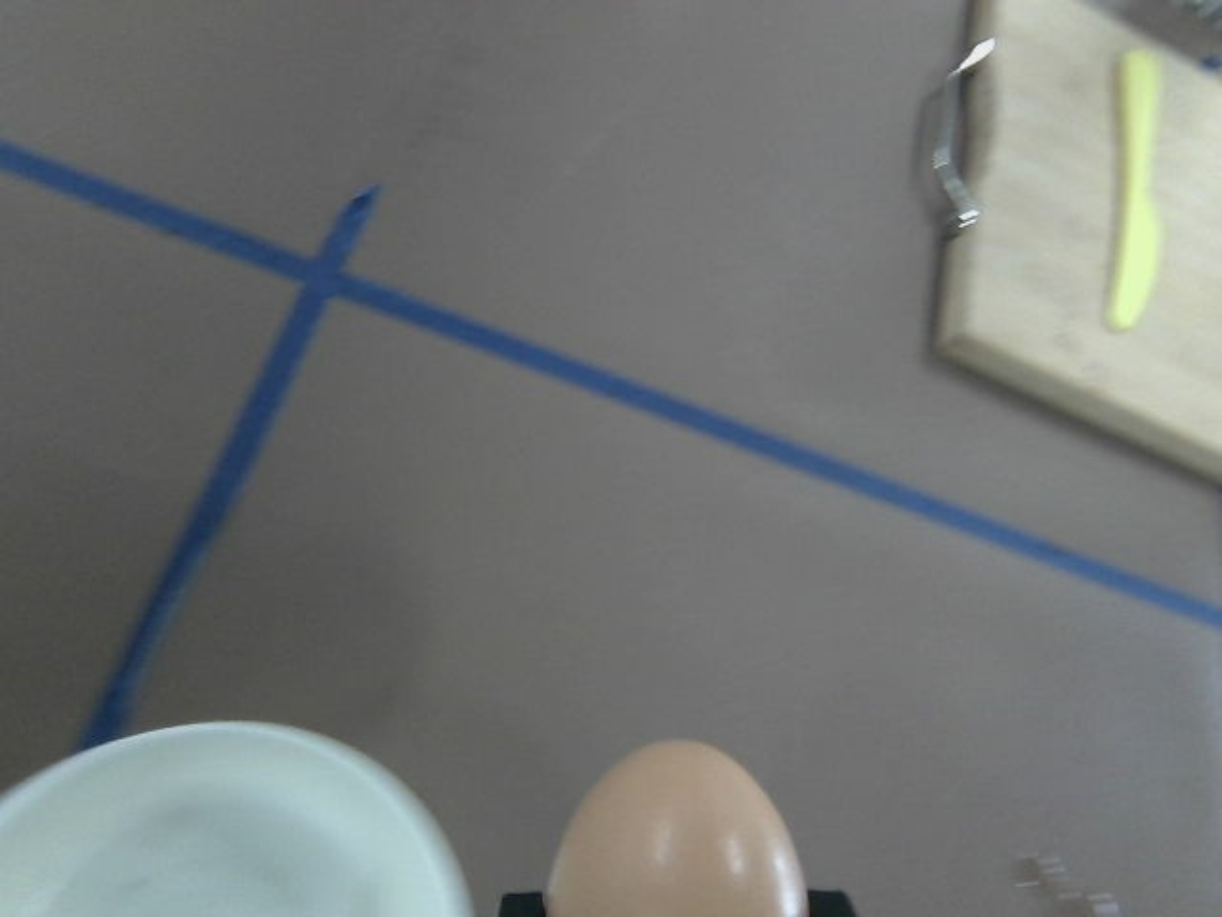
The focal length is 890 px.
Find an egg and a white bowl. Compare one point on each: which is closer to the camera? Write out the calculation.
Egg: pixel (676, 835), depth ≈ 15.2 cm
White bowl: pixel (235, 820), depth ≈ 24.4 cm
Depths: 15.2 < 24.4
Closer to the camera: egg
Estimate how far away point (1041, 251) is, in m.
0.434
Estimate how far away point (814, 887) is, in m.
0.327
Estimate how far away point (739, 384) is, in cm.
38.9
